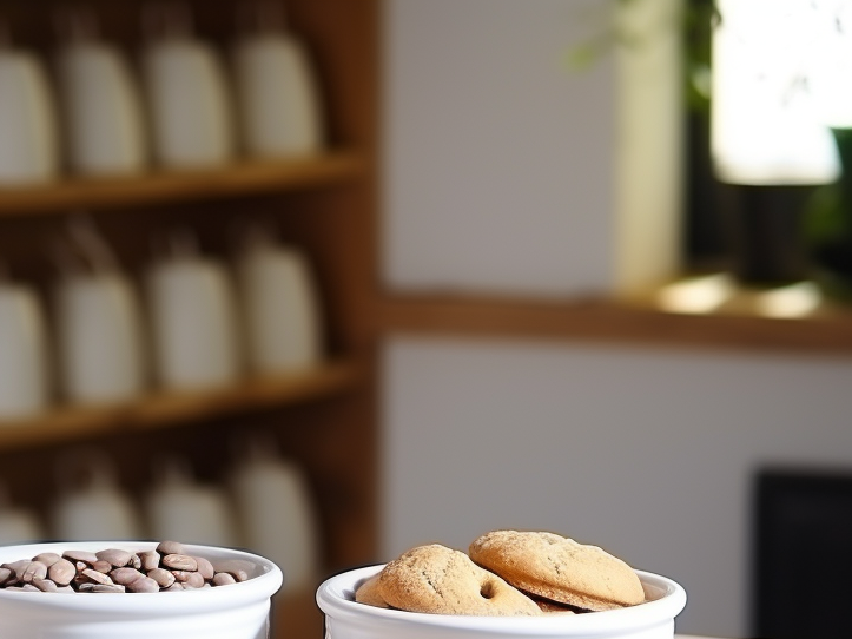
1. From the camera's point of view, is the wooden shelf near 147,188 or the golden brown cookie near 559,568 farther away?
wooden shelf
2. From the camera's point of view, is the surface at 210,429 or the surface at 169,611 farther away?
surface at 210,429
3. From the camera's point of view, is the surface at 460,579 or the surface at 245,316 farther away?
surface at 245,316
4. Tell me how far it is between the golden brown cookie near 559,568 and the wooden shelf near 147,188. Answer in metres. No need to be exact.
1.4
